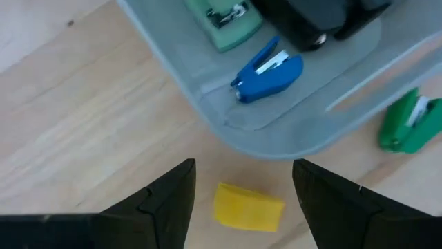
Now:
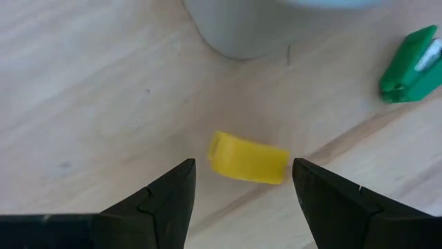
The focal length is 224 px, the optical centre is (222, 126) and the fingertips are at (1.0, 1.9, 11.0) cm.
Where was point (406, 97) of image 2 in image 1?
[402, 149]
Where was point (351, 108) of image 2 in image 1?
[356, 160]
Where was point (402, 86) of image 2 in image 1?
[397, 141]
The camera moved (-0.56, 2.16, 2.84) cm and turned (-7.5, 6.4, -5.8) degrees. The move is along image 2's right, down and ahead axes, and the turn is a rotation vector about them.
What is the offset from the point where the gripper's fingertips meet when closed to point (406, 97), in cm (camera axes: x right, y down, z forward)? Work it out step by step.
Match in image 1: (402, 149)
Lens distortion: small
Corrected for the turn = (402, 149) rotated by (7.5, -6.4, 5.8) degrees = (361, 134)
Disparity in x = 361 - 406 = -45 px
Pixels from centre = 361 - 222 = 139 px
Depth = (focal length * move right - pixels from centre * move ahead) / disparity = (224 * (-0.56) - 139 * 2.84) / (-45) = (-125.44 - 394.76) / (-45) = -520.2 / (-45) = 11.6 cm
Right of the camera = (x - centre x) * depth / focal length = (406 - 222) * 11.6 / 224 = 9.5 cm
Down from the camera = (y - centre y) * depth / focal length = (97 - 126) * 11.6 / 224 = -1.5 cm
From the fingertips = (right, down, depth) - fingertips = (9.5, -1.5, 11.6) - (1.0, 1.9, 11.0) = (8.5, -3.4, 0.6) cm
Between the fingers? no
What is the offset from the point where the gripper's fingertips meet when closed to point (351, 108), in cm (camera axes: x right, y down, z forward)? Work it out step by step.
Match in image 1: (356, 160)
Lens distortion: small
Corrected for the turn = (356, 160) rotated by (7.5, -6.4, 5.8) degrees = (320, 141)
Disparity in y = 141 - 108 = 33 px
Pixels from centre = 141 - 126 = 15 px
Depth = (focal length * move down - pixels from centre * move ahead) / disparity = (224 * 2.16 - 15 * 2.84) / 33 = (483.84 - 42.6) / 33 = 441.24 / 33 = 13.4 cm
Right of the camera = (x - centre x) * depth / focal length = (351 - 222) * 13.4 / 224 = 7.7 cm
Down from the camera = (y - centre y) * depth / focal length = (108 - 126) * 13.4 / 224 = -1.1 cm
From the fingertips = (right, down, depth) - fingertips = (7.7, -1.1, 13.4) - (1.0, 1.9, 11.0) = (6.7, -3.0, 2.4) cm
Between the fingers? no
